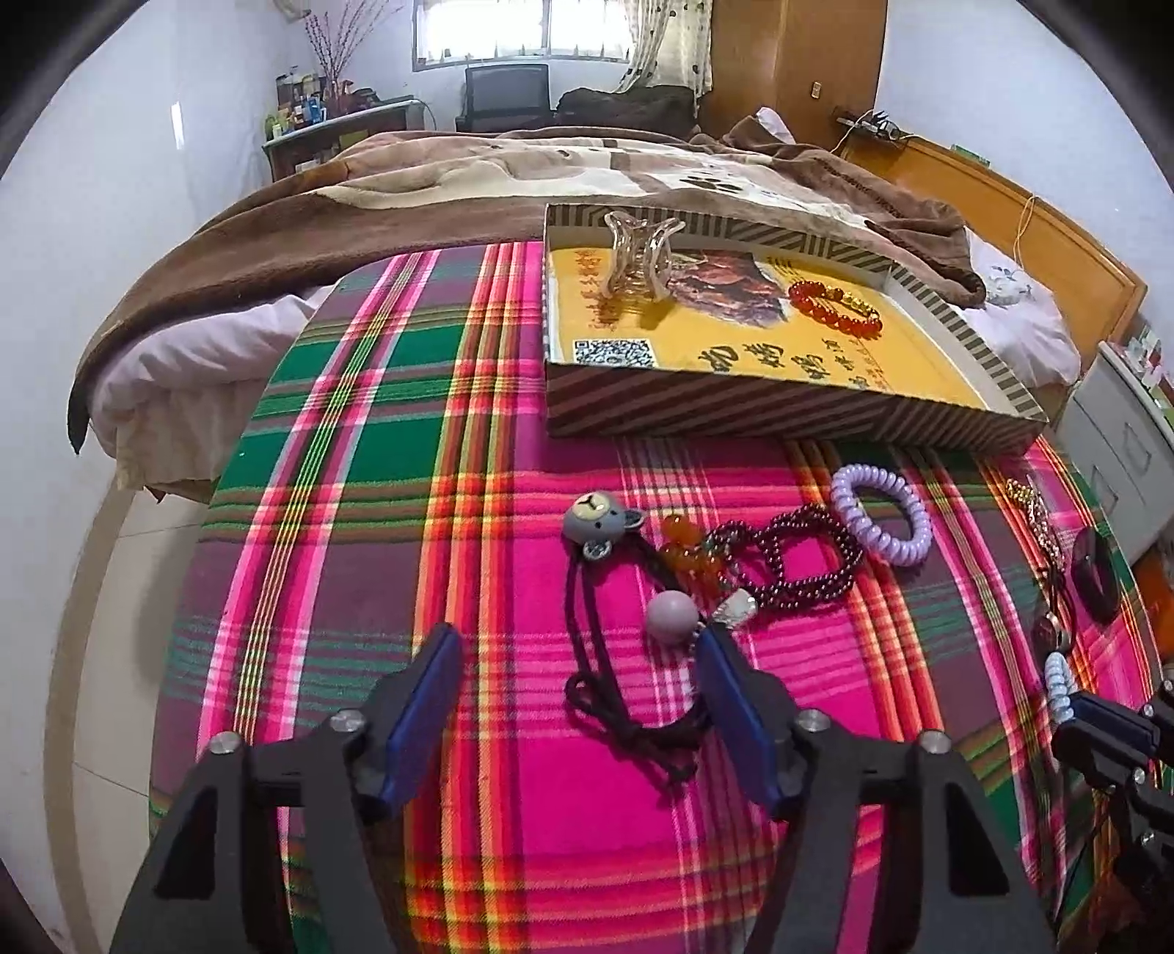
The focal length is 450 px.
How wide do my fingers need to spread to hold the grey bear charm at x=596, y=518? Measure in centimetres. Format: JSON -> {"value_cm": 2}
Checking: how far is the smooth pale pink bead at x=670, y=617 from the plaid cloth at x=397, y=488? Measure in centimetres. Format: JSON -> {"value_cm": 11}
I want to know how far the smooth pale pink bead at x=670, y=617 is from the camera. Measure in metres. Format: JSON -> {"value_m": 0.12}
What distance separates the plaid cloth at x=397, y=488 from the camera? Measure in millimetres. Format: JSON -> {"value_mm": 158}
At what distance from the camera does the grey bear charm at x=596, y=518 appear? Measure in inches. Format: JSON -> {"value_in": 5}
